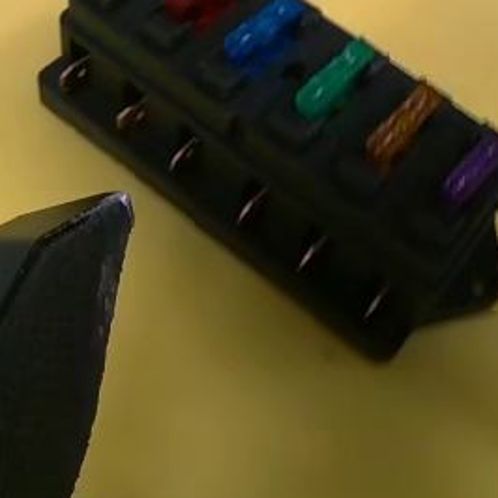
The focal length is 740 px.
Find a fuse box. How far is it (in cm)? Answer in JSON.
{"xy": [334, 169], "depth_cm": 13.1}
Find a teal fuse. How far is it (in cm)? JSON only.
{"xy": [328, 87], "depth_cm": 13.7}
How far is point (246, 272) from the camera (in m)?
0.150
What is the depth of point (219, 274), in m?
0.150
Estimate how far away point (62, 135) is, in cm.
16.4
